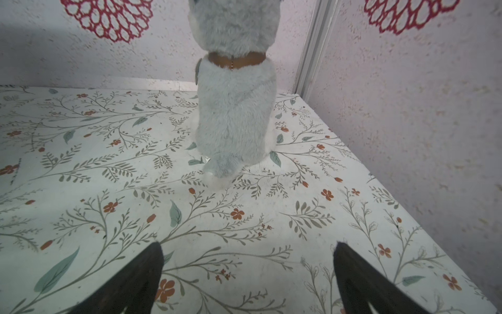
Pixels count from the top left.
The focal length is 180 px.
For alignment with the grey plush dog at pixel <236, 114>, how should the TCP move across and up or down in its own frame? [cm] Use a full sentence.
It's 1.7 centimeters to the left and 3.3 centimeters up in the gripper's frame.
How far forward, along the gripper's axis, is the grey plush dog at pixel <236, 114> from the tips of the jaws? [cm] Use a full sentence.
Along the gripper's pointing direction, the grey plush dog at pixel <236, 114> lies ahead of the fingertips by 14.6 centimeters.
